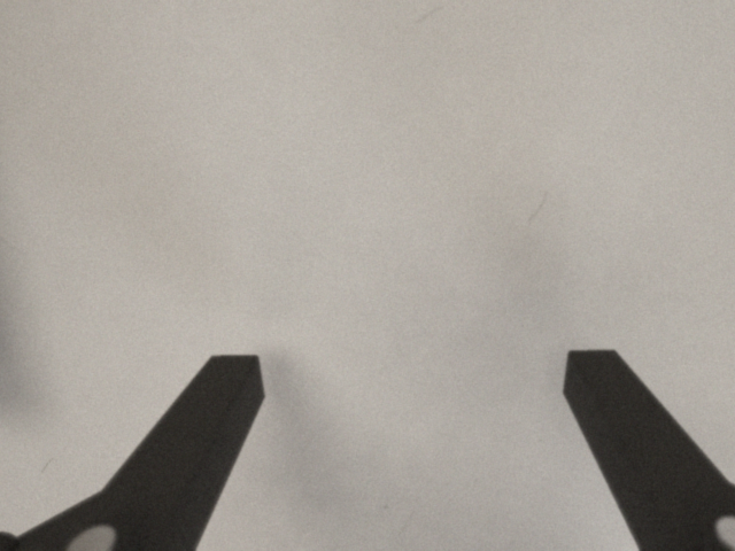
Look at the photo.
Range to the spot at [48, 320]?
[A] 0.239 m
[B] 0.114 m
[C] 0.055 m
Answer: B
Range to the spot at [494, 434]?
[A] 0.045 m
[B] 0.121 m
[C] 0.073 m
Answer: B
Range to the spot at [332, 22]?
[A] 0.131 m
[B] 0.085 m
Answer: B
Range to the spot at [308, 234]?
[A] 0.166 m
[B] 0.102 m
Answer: B
